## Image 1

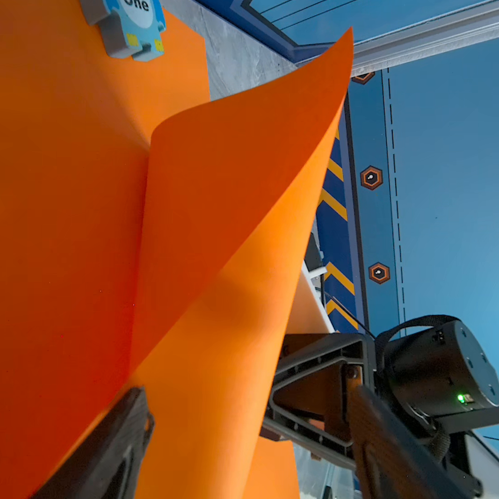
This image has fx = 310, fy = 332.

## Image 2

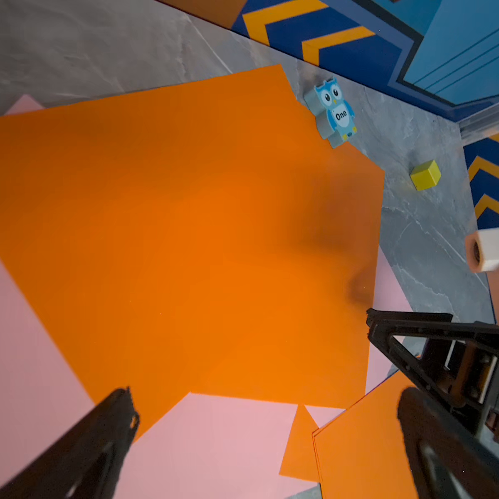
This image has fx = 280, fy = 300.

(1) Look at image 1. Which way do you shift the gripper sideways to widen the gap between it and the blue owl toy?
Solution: right
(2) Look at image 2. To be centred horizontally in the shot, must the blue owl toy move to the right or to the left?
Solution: left
